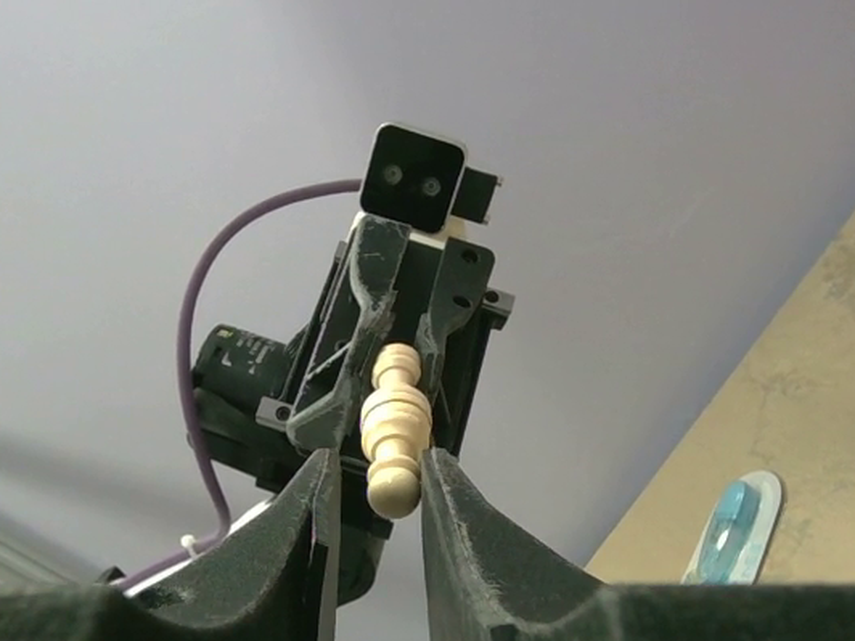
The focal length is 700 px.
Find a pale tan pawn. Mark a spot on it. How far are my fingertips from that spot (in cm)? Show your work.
Where the fingertips would meet: pixel (379, 462), depth ≈ 15.0 cm
Pale tan pawn: pixel (396, 412), depth ≈ 15.8 cm
Ahead = object depth − fingertip depth = 15.8 − 15.0 = 0.8 cm
Right of the fingertips ≈ 0.4 cm
Down from the fingertips ≈ -1.0 cm
Total distance = √(ahead² + right² + down²) = √(0.8² + 0.4² + (-1.0)²) = 1.3 cm
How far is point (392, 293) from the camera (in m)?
0.245
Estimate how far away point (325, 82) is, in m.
0.659
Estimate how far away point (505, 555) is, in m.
0.088
